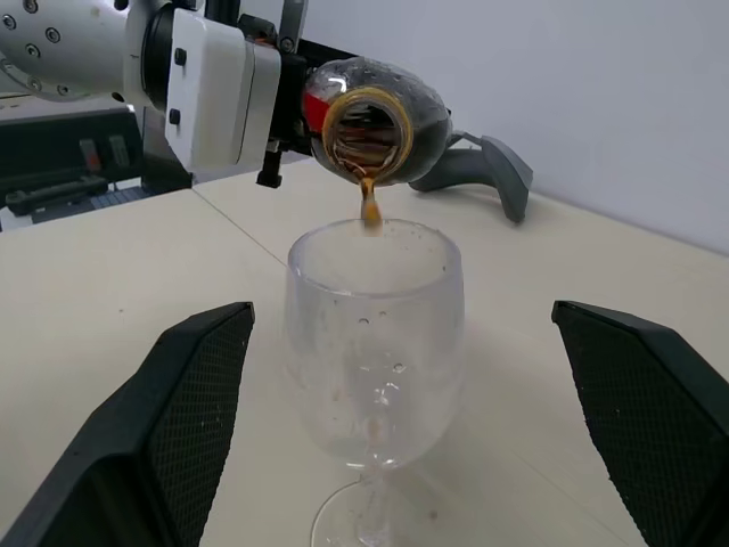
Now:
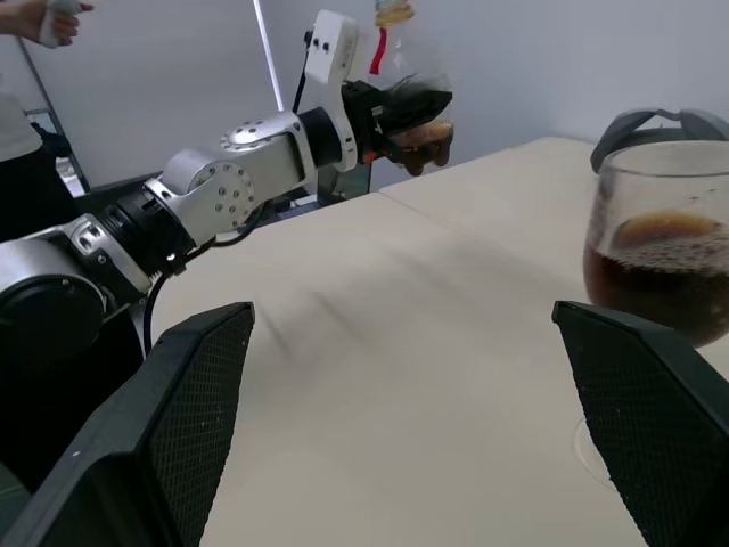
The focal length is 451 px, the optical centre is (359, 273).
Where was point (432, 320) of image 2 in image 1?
hidden
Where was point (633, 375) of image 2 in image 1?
on the gripper
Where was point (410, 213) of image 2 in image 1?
[222, 223]
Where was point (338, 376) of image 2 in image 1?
hidden
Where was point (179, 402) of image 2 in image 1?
on the gripper
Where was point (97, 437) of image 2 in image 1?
on the gripper
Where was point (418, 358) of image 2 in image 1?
hidden
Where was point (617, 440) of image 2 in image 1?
on the gripper
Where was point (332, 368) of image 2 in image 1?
[63, 442]
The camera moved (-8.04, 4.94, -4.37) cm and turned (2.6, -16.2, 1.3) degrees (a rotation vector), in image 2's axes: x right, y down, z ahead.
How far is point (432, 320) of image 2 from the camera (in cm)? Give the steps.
Same point in image 1: hidden, so can't triangulate
Estimated depth ~ 40.5 cm
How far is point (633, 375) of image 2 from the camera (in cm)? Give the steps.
Same point in image 1: it moves with the camera, so can't triangulate
Estimated depth ~ 7.4 cm
